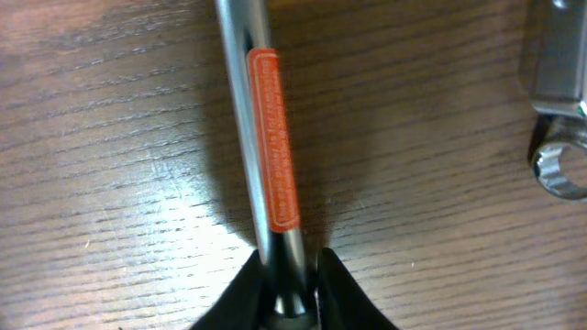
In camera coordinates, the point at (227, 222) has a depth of 98 mm.
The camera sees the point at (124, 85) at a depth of 81 mm.
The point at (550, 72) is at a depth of 73 mm.
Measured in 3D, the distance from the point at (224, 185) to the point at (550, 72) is 92 mm.
